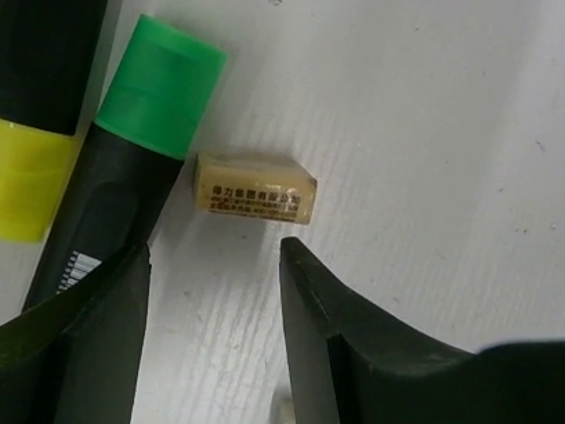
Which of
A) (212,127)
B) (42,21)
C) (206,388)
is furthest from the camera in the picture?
(206,388)

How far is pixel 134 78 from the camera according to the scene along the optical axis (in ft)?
0.45

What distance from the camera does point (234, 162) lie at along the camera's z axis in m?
0.15

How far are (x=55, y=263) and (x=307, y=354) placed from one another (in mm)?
92

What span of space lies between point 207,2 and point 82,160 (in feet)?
0.19

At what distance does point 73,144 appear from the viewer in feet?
0.49

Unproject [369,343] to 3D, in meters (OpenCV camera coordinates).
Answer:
(0.012, 0.019, 0.080)

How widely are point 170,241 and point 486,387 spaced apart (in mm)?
140

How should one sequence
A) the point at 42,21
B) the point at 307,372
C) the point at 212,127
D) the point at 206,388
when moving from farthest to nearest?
the point at 206,388
the point at 212,127
the point at 42,21
the point at 307,372

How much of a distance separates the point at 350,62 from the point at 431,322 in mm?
93

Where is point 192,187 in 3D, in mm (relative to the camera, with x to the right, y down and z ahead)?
(-27, -8, 164)

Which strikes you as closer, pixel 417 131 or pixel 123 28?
pixel 123 28

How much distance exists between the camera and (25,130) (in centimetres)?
13.5

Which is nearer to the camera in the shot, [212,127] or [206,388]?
[212,127]

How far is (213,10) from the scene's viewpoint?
0.15 meters

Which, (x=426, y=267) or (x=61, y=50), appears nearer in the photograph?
(x=61, y=50)

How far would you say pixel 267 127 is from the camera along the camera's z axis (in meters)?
0.17

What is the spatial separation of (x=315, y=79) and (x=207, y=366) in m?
0.10

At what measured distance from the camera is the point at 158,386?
179 millimetres

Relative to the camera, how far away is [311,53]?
0.16 meters

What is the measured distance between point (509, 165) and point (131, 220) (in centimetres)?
12.3

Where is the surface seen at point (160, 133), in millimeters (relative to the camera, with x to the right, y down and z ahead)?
(-33, -21, 143)

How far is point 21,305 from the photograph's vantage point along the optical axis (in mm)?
161
